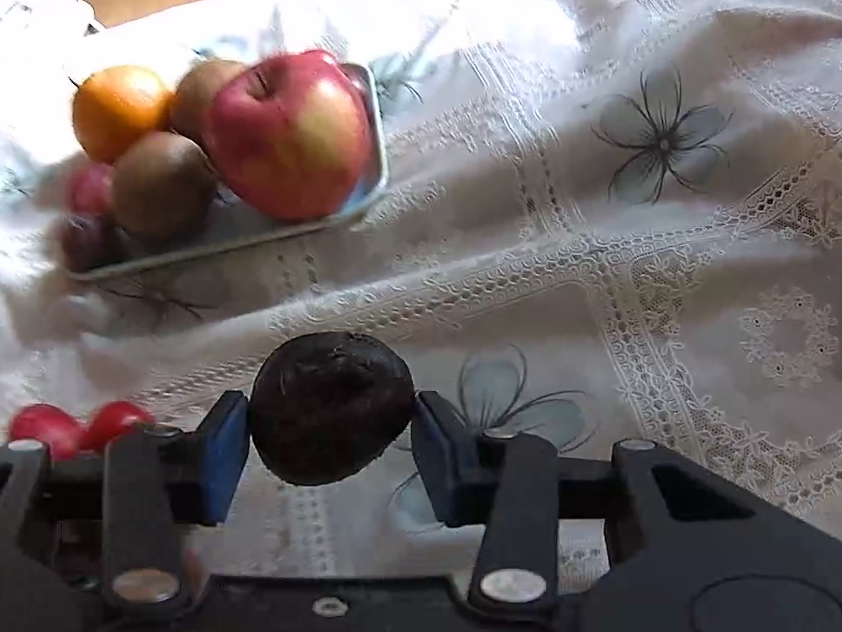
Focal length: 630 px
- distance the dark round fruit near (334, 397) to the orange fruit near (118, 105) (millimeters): 294
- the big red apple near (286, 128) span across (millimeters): 73
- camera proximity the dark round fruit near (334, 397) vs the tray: dark round fruit
